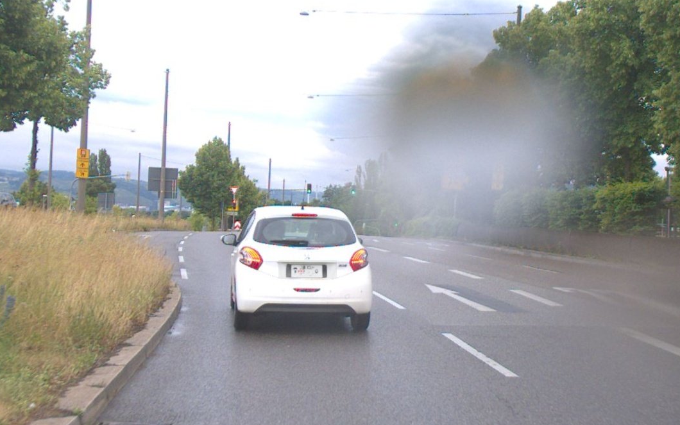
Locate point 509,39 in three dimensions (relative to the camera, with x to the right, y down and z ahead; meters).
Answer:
(8.14, -7.92, 49.53)

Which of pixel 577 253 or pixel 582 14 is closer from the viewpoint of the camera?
pixel 577 253

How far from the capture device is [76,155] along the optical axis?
50530mm

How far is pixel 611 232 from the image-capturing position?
3535 centimetres

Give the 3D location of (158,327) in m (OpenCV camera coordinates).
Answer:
(-2.07, 1.25, 11.84)

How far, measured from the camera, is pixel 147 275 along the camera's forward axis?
14.1 meters

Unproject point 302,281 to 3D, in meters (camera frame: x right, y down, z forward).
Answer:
(-0.42, 0.74, 11.77)

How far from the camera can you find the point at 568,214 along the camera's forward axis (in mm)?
39074

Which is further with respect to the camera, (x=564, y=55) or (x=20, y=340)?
(x=564, y=55)

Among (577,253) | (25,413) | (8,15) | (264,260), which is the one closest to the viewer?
(25,413)

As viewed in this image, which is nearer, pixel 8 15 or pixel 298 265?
pixel 298 265

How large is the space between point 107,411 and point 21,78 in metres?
22.0

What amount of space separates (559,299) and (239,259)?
291 inches

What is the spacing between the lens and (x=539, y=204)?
42.5 meters

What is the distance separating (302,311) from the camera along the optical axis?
11.7m

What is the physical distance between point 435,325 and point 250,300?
3065 mm

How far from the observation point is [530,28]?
162 ft

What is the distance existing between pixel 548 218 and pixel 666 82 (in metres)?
7.43

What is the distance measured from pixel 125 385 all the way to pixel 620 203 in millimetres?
28154

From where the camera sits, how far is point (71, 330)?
33.2ft

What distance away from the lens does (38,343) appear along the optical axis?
9.47 m

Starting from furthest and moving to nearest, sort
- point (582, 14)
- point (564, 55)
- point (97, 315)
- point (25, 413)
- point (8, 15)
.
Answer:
point (564, 55) → point (582, 14) → point (8, 15) → point (97, 315) → point (25, 413)

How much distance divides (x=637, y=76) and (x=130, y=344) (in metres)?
32.6
